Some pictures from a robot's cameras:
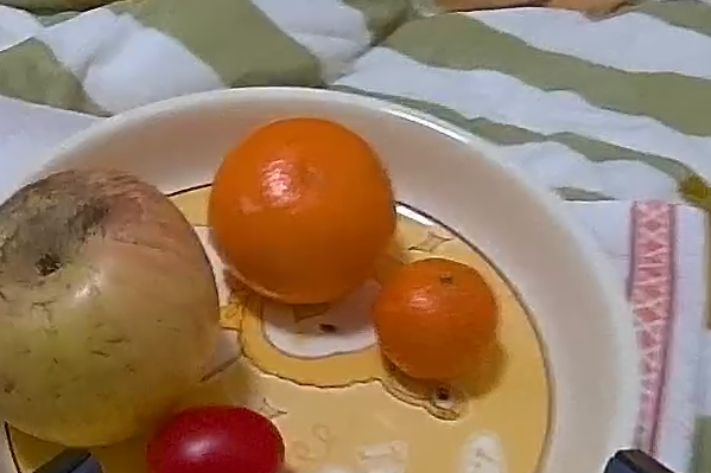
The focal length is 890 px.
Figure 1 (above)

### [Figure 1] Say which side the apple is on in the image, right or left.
left

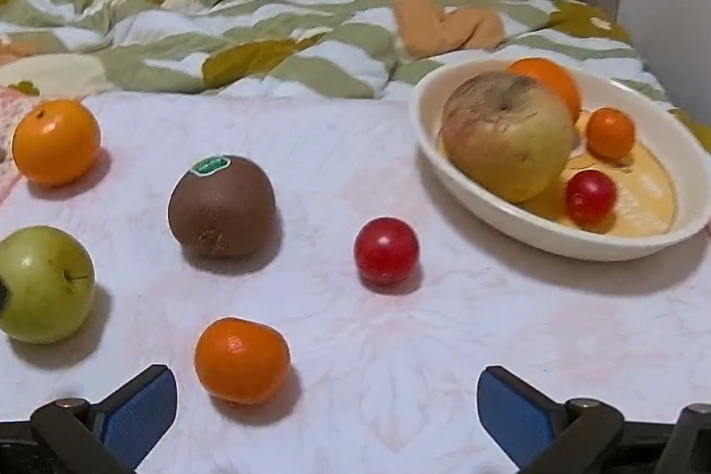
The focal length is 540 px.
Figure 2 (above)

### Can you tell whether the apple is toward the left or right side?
left

